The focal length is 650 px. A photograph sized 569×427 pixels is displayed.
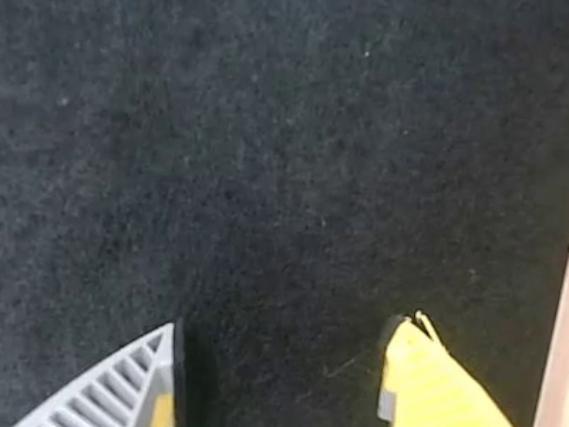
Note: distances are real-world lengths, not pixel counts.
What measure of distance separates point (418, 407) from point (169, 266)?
5.8 cm

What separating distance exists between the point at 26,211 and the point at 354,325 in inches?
2.93

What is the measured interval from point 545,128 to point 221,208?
71 millimetres

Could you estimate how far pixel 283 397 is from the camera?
142 millimetres

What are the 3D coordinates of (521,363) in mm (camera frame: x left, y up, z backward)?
(-52, -33, -149)

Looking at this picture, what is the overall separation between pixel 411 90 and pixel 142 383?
0.267 ft

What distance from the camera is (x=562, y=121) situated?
14.6 cm

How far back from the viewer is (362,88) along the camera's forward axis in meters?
0.14

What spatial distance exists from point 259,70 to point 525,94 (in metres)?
0.06

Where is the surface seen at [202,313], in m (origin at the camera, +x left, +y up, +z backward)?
(0.018, -0.022, -0.137)

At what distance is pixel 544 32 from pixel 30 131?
108 mm

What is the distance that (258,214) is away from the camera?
0.14m

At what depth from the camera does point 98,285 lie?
13.3 centimetres

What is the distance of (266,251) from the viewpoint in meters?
0.14

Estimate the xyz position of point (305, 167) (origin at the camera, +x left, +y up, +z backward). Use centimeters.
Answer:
(-0.4, 1.0, -13.9)

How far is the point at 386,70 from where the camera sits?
0.14 meters

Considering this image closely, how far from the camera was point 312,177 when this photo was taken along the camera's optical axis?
0.456 ft

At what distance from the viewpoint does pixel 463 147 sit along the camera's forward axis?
144 millimetres
